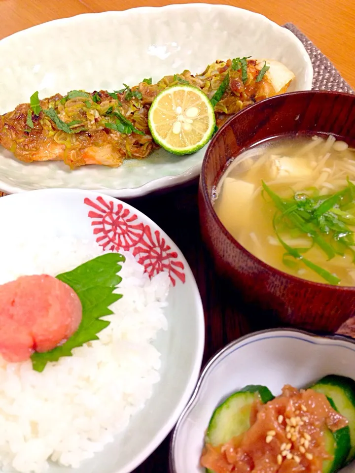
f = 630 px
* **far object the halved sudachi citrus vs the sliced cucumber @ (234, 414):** halved sudachi citrus
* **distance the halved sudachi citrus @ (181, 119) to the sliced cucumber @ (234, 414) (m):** 0.170
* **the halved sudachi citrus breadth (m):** 0.039
